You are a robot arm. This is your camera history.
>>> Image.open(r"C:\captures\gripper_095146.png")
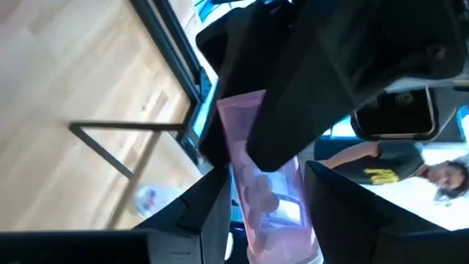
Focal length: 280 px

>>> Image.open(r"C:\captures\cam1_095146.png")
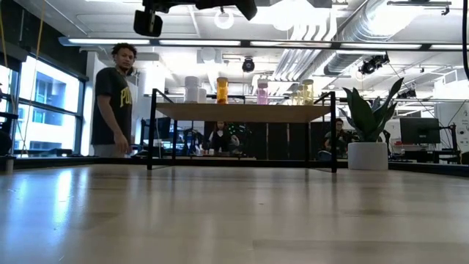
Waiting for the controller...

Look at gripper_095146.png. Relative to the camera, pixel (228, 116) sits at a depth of 97 millimeters.
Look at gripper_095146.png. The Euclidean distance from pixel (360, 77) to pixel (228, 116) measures 49 millimeters.
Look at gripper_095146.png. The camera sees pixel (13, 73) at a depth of 303 millimeters.
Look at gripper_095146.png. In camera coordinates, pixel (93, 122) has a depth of 399 millimeters.
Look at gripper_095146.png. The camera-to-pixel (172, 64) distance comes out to 560 millimeters.
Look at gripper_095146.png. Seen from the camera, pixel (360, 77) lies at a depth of 97 millimeters.
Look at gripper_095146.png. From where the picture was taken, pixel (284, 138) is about 89 millimeters away.
